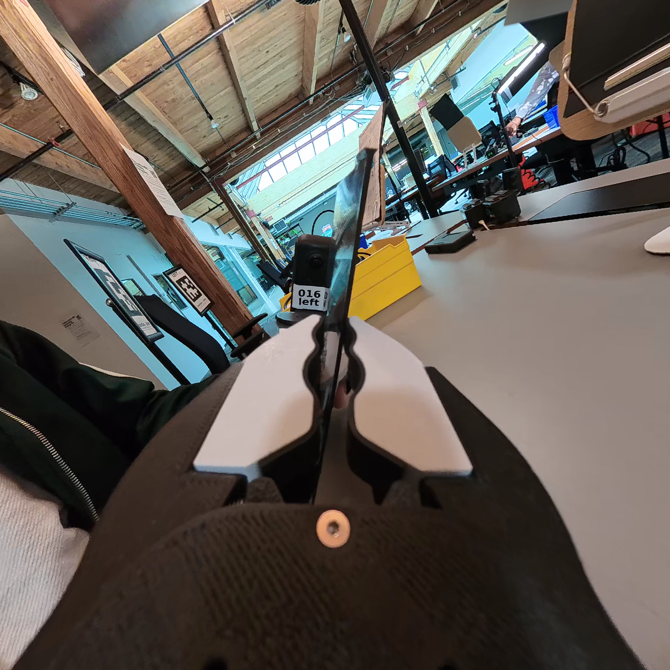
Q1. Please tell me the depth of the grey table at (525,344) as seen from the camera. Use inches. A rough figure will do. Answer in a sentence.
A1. The camera is separated from the grey table at (525,344) by 10 inches.

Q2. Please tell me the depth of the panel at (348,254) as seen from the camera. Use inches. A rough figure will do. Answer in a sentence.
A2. The camera is separated from the panel at (348,254) by 4 inches.

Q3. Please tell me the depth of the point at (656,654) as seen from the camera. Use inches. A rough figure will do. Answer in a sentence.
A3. The camera is separated from the point at (656,654) by 4 inches.

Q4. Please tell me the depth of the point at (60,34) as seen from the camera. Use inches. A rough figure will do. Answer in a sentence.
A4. The camera is separated from the point at (60,34) by 69 inches.

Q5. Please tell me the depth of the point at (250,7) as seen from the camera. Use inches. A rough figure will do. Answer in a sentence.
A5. The camera is separated from the point at (250,7) by 105 inches.

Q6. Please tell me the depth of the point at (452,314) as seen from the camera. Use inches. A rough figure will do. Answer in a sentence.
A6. The camera is separated from the point at (452,314) by 15 inches.

